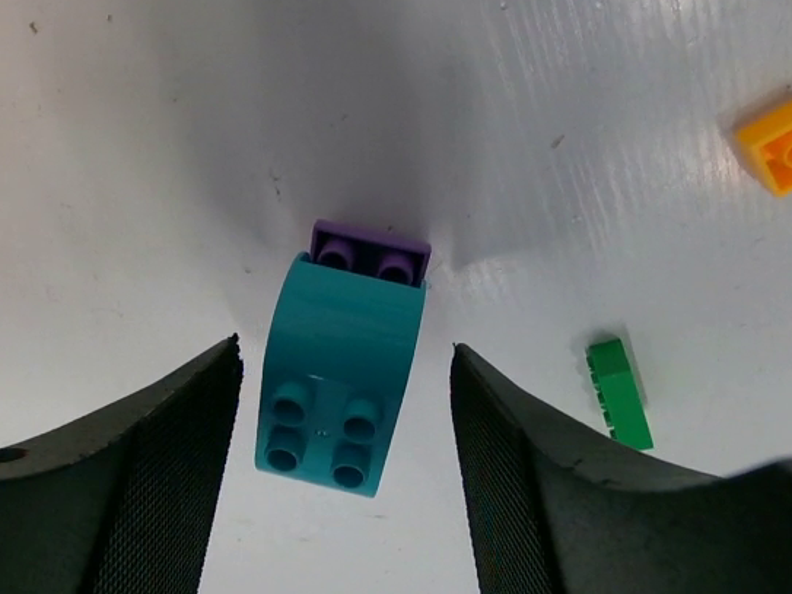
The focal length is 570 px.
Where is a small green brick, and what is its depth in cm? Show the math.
Location: (619, 393)
Edges: (600, 402), (639, 390)
Size in the image = sqrt((639 - 600)^2 + (402 - 390)^2) = 41 px
Real size ≈ 1.2 cm
Depth = focal length * real size / size in the image = 570 * 1.2 / 41 = 16.7 cm
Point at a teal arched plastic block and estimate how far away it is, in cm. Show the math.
Location: (336, 369)
Edges: (307, 480), (358, 274)
Size in the image = sqrt((358 - 307)^2 + (480 - 274)^2) = 212 px
Real size ≈ 5.2 cm
Depth = focal length * real size / size in the image = 570 * 5.2 / 212 = 14.0 cm
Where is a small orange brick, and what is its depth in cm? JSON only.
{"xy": [785, 143], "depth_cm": 13.0}
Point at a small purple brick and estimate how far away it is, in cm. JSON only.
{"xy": [368, 250], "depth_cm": 16.2}
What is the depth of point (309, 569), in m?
0.263
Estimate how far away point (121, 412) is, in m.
0.096
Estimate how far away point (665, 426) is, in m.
0.189
